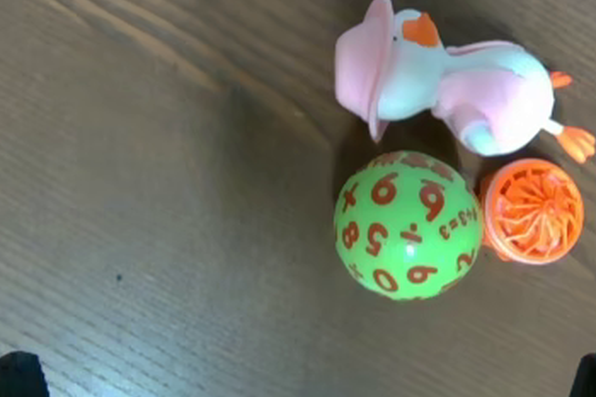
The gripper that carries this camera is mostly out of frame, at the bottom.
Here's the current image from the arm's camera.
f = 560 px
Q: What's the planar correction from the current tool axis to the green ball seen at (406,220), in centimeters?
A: 4.3 cm to the right, 3.7 cm down.
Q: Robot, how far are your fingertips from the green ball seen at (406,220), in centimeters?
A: Approximately 13.4 cm.
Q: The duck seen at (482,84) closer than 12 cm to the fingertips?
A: no
